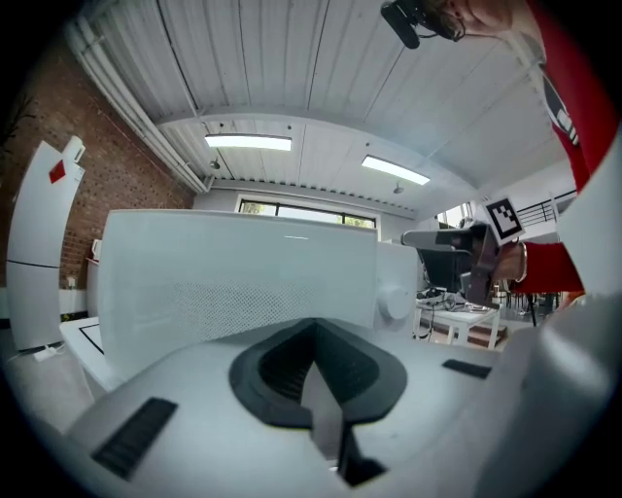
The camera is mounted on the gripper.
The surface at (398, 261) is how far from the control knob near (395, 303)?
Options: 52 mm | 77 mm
52 mm
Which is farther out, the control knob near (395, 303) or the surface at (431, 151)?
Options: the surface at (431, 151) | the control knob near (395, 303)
the surface at (431, 151)
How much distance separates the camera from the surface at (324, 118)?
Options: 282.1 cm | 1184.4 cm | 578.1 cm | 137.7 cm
137.7 cm
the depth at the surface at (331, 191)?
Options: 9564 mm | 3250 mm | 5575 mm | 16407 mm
3250 mm
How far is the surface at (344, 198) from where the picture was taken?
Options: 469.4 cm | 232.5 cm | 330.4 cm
330.4 cm
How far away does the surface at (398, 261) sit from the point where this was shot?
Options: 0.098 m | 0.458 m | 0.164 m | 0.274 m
0.164 m
